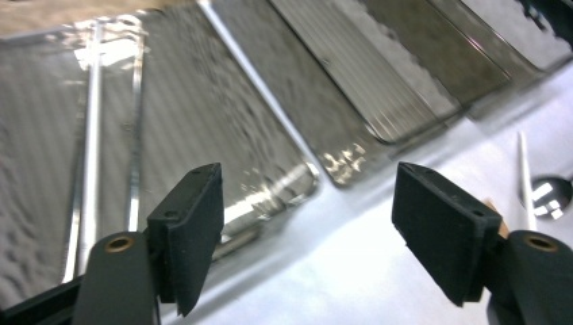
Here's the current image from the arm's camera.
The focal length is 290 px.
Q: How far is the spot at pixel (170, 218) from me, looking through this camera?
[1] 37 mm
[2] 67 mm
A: [2]
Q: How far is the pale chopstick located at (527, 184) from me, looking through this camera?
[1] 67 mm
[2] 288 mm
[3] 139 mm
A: [2]
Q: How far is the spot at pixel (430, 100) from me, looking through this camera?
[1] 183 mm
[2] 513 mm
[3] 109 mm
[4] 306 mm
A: [4]
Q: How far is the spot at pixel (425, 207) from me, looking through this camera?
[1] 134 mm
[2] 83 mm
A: [2]
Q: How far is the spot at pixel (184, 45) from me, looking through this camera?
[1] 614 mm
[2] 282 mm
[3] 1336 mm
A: [2]
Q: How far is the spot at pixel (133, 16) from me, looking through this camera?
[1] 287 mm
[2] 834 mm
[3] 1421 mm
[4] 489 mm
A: [1]
